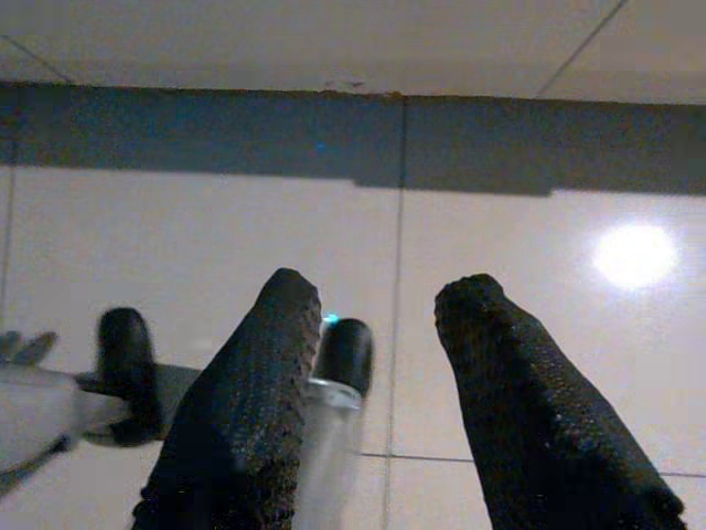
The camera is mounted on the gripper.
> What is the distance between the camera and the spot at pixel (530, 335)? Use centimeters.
7.2cm.
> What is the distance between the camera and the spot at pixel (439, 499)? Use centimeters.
58.6cm.
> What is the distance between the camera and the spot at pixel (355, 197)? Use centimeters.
62.7cm.
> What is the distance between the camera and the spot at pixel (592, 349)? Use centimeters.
60.5cm.
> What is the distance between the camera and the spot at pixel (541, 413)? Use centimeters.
6.2cm.
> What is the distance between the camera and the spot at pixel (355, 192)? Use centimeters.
62.7cm.
